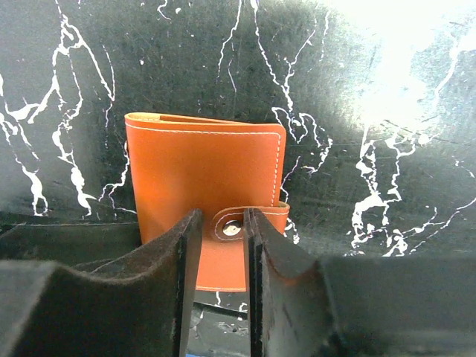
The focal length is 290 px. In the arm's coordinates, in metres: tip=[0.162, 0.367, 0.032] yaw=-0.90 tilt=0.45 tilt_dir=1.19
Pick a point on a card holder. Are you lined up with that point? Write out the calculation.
Card holder: pixel (216, 166)
Spot straight below the gripper: (222, 214)
Gap right in the picture ≈ -0.004 m
Gap up in the picture ≈ 0.026 m
Picture right, in the arm's axes = (cos(yaw), sin(yaw)) = (cos(-0.90), sin(-0.90)) = (0.622, -0.783)
Picture up, in the arm's axes = (-sin(yaw), cos(yaw)) = (0.783, 0.622)
Move = gap right × picture right + gap up × picture up = -0.004 × (0.622, -0.783) + 0.026 × (0.783, 0.622) = (0.018, 0.019) m
Goal = tip + move = (0.162, 0.367) + (0.018, 0.019) = (0.180, 0.386) m
Distance to move = √(0.018² + 0.019²) = 0.026 m
Lined up (within 0.02 m)? 0.026 ≥ 0.02, so no
